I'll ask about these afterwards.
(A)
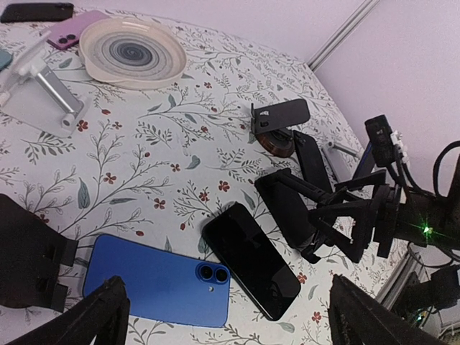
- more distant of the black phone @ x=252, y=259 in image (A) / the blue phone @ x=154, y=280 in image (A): the black phone
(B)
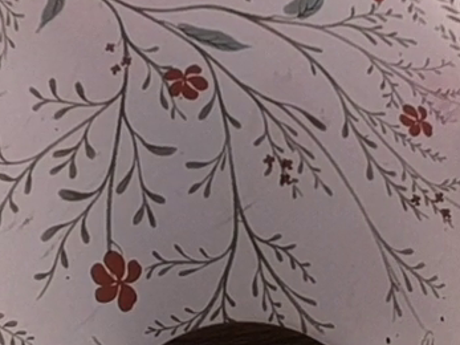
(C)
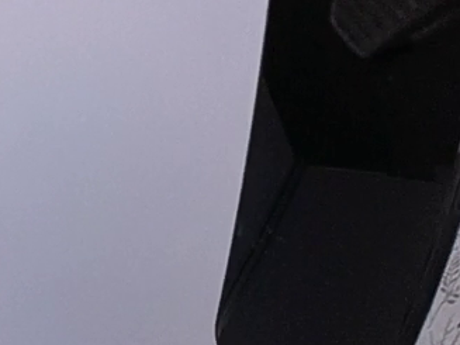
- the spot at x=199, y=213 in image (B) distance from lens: 15.2 cm
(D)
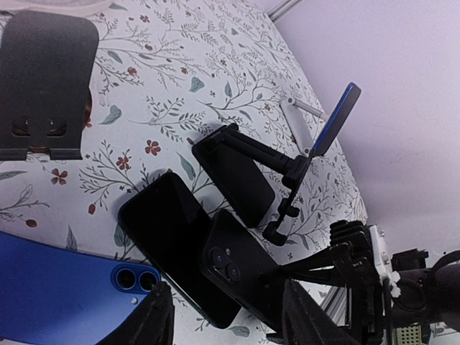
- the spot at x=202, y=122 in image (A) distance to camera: 36.5 cm
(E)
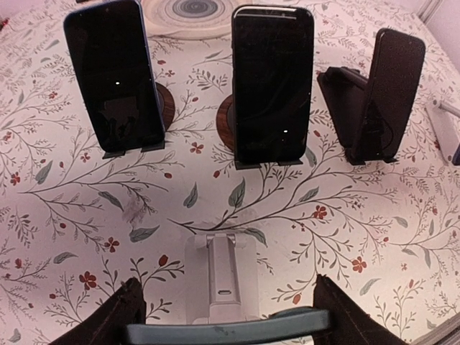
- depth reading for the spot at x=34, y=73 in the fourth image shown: 11.5 cm
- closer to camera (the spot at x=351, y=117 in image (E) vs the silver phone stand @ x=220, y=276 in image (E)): the silver phone stand @ x=220, y=276 in image (E)
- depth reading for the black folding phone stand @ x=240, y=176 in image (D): 28.4 cm
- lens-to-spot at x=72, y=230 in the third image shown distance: 57.9 cm
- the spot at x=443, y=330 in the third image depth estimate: 38.7 cm
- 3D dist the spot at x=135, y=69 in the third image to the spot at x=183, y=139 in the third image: 10.7 cm
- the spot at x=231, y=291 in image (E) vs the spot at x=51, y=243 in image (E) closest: the spot at x=231, y=291 in image (E)
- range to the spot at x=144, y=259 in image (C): 60.1 cm
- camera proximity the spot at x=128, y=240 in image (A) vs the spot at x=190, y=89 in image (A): the spot at x=128, y=240 in image (A)
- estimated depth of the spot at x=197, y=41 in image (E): 32.1 cm
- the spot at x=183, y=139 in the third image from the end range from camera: 60.1 cm
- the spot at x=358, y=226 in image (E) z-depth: 23.8 cm
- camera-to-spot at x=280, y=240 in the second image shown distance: 15.0 cm
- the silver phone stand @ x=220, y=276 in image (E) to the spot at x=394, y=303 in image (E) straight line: 21.2 cm
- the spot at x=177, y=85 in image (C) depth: 59.5 cm
